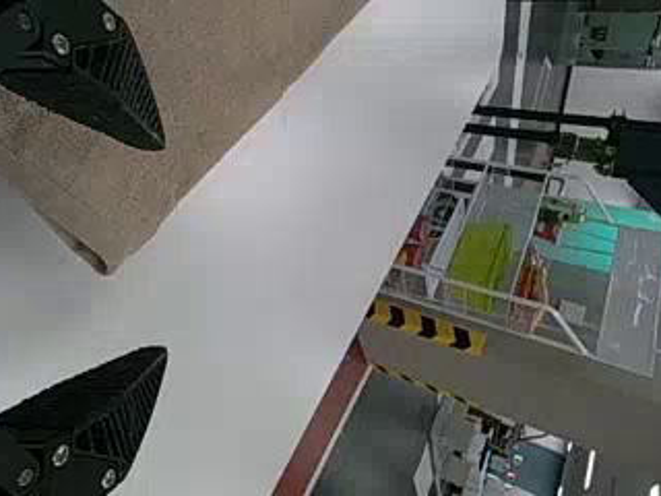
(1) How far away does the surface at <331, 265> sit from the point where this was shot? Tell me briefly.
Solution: Looks like 22.6 inches.
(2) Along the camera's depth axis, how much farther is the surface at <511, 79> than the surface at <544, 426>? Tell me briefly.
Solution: Estimated 114.0 inches.
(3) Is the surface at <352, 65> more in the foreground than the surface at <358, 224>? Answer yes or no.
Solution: Yes.
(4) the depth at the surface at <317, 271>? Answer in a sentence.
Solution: I'd say 21.4 inches.
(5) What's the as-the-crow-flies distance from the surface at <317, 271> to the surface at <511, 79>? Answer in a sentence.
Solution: I'd say 230.4 inches.
